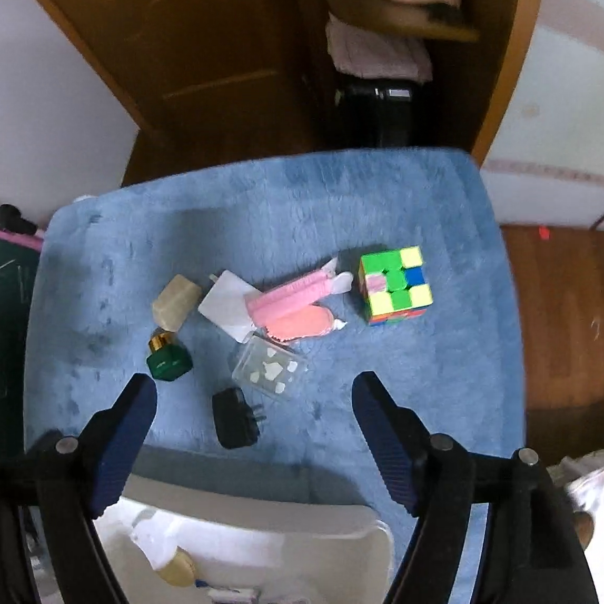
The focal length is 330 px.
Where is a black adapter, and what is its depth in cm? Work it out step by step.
Location: (233, 417)
Edge pixels: (213, 421), (254, 414)
Apparent size = √((254 − 213)² + (421 − 414)²) = 42 px
Real size ≈ 4.0 cm
Depth = focal length × real size / apparent size = 330 × 4.0 / 42 = 31.4 cm
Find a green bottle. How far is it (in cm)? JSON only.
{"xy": [169, 359], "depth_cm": 31.3}
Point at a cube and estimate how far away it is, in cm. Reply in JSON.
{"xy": [396, 291], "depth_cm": 25.6}
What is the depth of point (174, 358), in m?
0.315
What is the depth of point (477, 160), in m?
0.600
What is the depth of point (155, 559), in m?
0.252
